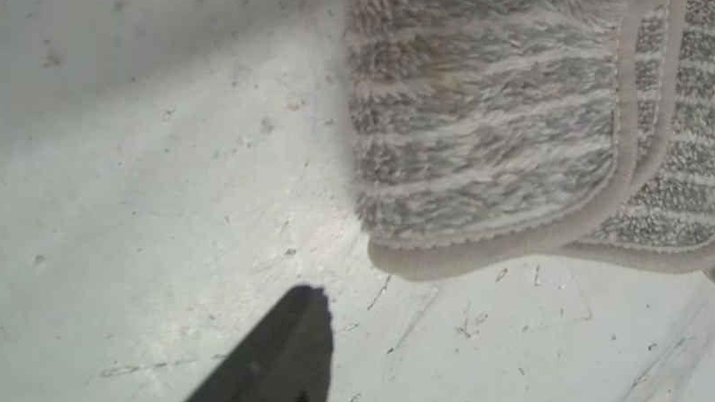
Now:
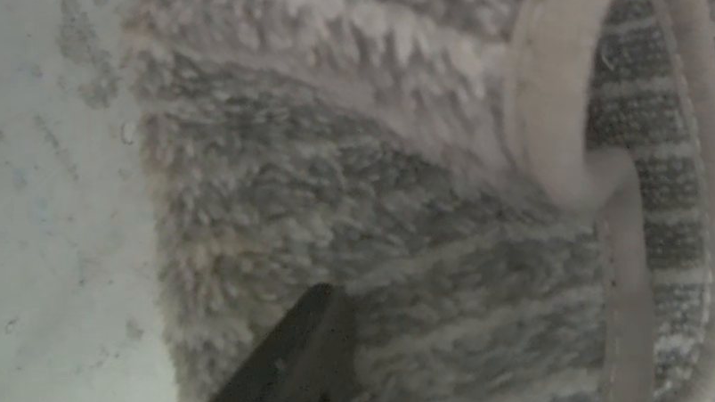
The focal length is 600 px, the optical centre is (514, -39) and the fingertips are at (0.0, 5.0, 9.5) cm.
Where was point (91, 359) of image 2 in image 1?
[228, 147]
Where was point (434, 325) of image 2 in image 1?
[538, 100]
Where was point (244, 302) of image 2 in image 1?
[430, 68]
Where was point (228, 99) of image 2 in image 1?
out of view
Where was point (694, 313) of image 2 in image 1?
[649, 117]
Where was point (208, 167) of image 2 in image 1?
out of view
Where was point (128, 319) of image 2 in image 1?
[264, 117]
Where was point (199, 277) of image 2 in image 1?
[404, 49]
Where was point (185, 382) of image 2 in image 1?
[387, 124]
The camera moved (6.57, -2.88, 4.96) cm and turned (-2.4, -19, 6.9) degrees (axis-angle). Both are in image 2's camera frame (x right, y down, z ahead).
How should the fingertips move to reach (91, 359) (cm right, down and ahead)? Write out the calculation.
Match in image 1: (228, 147)
Lens distortion: small
Without the rotation = (228, 147) rotated by (2.4, 19, -6.9) degrees = (467, 123)
Disparity in x = 467 - 91 = 376 px
Pixels from centre = 467 - 514 = -47 px
Depth = (focal length * move right - pixels from centre * move ahead) / disparity = (600 * 6.57 - (-47) * 4.96) / 376 = (3942 - (-233.12)) / 376 = 4175.12 / 376 = 11.1 cm
Right of the camera: about -7.9 cm
Down from the camera: about 6.9 cm
Offset = (right, down, depth) - fingertips = (-7.9, 6.9, 11.1) - (0.0, 5.0, 9.5) = (-7.9, 1.9, 1.6) cm
Between the fingers? no
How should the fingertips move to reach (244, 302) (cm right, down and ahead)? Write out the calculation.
Match in image 1: (430, 68)
Lens distortion: small
Without the rotation = (430, 68) rotated by (2.4, 19, -6.9) degrees = (643, 40)
Disparity in x = 643 - 244 = 399 px
Pixels from centre = 643 - 514 = 129 px
Depth = (focal length * move right - pixels from centre * move ahead) / disparity = (600 * 6.57 - 129 * 4.96) / 399 = (3942 - 639.84) / 399 = 3302.16 / 399 = 8.3 cm
Right of the camera: about -3.7 cm
Down from the camera: about 4.4 cm
Offset = (right, down, depth) - fingertips = (-3.7, 4.4, 8.3) - (0.0, 5.0, 9.5) = (-3.7, -0.6, -1.2) cm
Between the fingers? maybe
